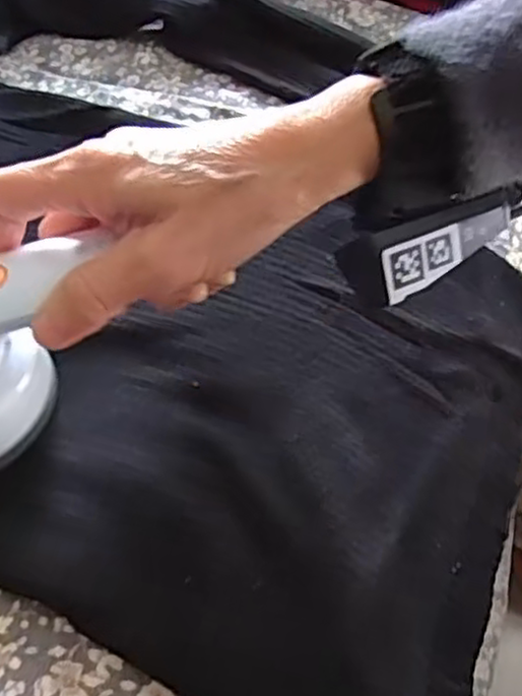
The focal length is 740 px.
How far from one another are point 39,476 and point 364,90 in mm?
198

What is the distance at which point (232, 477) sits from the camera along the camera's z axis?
304mm

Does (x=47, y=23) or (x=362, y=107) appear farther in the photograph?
(x=47, y=23)

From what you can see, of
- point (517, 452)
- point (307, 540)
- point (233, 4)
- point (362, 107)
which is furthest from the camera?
point (233, 4)

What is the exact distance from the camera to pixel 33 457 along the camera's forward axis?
0.321 meters

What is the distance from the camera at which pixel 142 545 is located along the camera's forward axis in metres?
0.288

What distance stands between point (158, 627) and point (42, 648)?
0.039 m

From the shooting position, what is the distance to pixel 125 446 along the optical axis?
0.316m

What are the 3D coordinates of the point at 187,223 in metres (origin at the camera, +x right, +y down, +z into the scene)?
(-0.024, -0.044, 0.257)

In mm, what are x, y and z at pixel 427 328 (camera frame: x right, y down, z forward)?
(84, -11, 363)

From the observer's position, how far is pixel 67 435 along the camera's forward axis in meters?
0.325

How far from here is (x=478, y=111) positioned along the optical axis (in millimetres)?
251

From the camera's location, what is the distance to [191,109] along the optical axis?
17.26 inches

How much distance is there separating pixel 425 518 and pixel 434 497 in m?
0.012

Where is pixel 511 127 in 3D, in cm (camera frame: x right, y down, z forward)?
(9.2, -8.1, 25.8)

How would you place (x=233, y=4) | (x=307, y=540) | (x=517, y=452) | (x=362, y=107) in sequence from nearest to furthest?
(x=362, y=107), (x=307, y=540), (x=517, y=452), (x=233, y=4)

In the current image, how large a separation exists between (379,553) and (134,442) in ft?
0.358

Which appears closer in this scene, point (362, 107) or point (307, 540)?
point (362, 107)

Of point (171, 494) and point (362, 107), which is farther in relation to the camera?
point (171, 494)

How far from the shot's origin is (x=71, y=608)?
274mm

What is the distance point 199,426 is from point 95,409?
4.7cm

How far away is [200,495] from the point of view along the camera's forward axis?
11.83 inches

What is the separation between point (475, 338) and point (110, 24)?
32.6 centimetres
